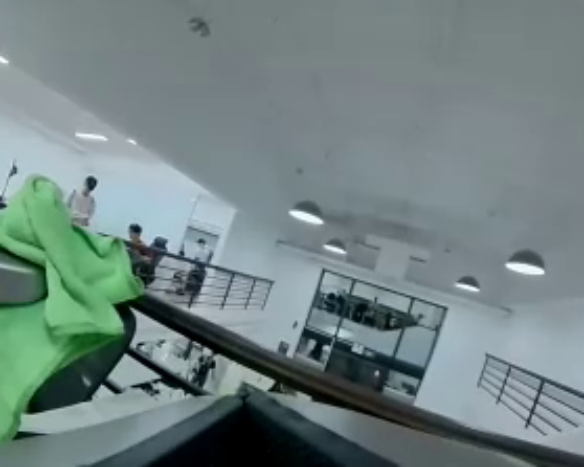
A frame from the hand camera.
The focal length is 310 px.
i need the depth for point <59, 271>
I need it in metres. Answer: About 0.152 metres
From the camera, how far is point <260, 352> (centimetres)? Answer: About 89.6 centimetres
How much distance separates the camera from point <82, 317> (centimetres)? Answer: About 15.4 centimetres
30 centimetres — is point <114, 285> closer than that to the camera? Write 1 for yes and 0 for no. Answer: 1
